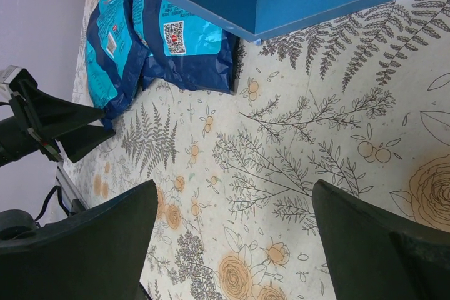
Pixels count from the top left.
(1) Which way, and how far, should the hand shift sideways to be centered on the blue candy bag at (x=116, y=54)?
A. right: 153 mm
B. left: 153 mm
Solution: B
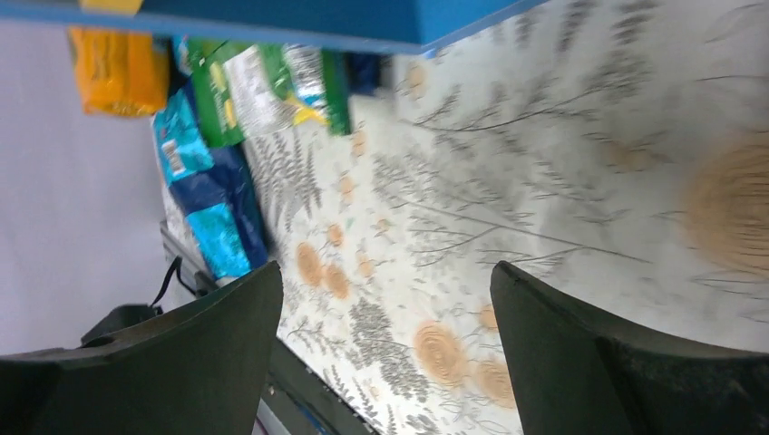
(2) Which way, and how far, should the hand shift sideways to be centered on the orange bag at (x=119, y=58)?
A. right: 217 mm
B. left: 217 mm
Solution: B
